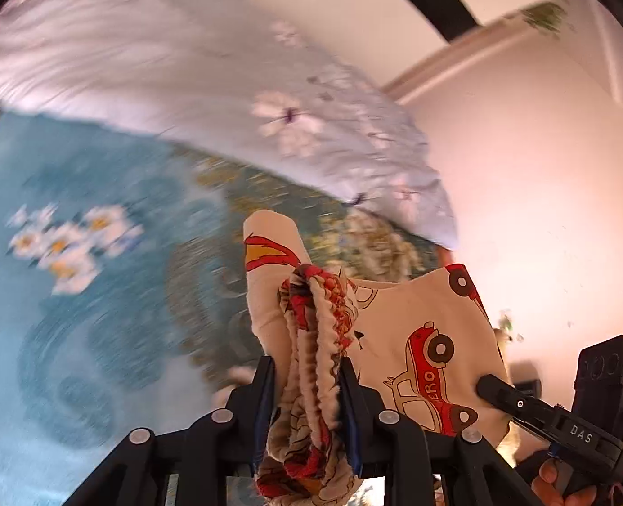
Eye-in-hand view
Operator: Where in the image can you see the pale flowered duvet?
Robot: (207, 87)
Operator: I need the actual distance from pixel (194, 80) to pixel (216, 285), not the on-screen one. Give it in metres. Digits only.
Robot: 0.430
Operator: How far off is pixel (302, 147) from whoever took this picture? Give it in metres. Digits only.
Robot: 0.621
